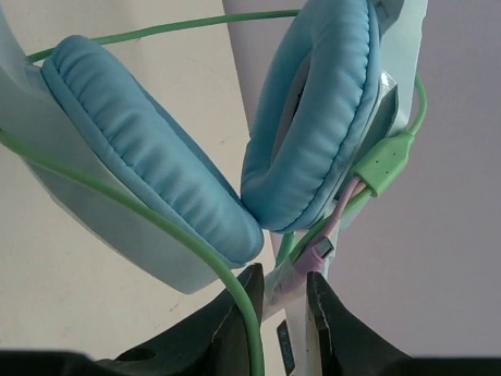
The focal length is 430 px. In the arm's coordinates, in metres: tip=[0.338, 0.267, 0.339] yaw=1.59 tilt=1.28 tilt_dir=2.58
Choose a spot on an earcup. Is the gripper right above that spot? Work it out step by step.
Earcup: pixel (289, 186)
Where the gripper would land: left of the image
Gap right in the image ≈ 0.019 m
Gap up in the image ≈ 0.034 m
Image right, in the arm's axes = (cos(yaw), sin(yaw)) = (cos(1.59), sin(1.59)) = (-0.019, 1.000)
Image up, in the arm's axes = (-sin(yaw), cos(yaw)) = (-1.000, -0.019)
Move = gap right × image right + gap up × image up = 0.019 × (-0.019, 1.000) + 0.034 × (-1.000, -0.019) = (-0.034, 0.018) m
New position = tip + move = (0.338, 0.267) + (-0.034, 0.018) = (0.304, 0.285) m
Distance to move = √((-0.034)² + 0.018²) = 0.038 m
Lined up (within 0.02 m)? 0.038 ≥ 0.02, so no
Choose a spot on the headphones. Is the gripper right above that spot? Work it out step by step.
Headphones: pixel (95, 137)
Where the gripper would land: left of the image
Gap right in the image ≈ -0.030 m, after correcting for the viewing angle (in raw pixels, the point is right of the landing spot)
Gap up in the image ≈ 0.050 m
Image right, in the arm's axes = (cos(yaw), sin(yaw)) = (cos(1.59), sin(1.59)) = (-0.019, 1.000)
Image up, in the arm's axes = (-sin(yaw), cos(yaw)) = (-1.000, -0.019)
Move = gap right × image right + gap up × image up = -0.030 × (-0.019, 1.000) + 0.050 × (-1.000, -0.019) = (-0.049, -0.031) m
New position = tip + move = (0.338, 0.267) + (-0.049, -0.031) = (0.289, 0.236) m
Distance to move = √((-0.049)² + (-0.031)²) = 0.058 m
Lined up (within 0.02 m)? 0.058 ≥ 0.02, so no
